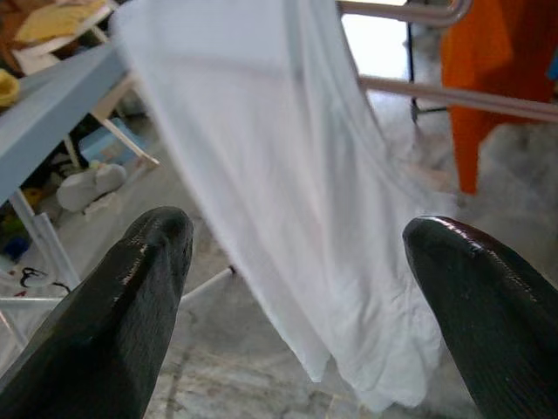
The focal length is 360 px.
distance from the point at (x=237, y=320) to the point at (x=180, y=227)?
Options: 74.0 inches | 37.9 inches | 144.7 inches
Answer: 37.9 inches
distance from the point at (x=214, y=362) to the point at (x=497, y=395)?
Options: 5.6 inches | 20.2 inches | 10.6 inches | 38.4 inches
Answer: 38.4 inches
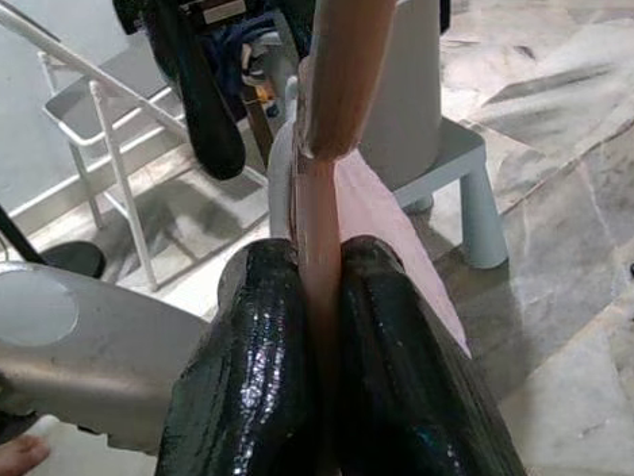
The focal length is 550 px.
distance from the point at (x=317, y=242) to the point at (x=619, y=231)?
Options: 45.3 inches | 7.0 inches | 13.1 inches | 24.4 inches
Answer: 45.3 inches
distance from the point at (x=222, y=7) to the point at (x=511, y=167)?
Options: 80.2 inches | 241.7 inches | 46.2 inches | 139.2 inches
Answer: 46.2 inches
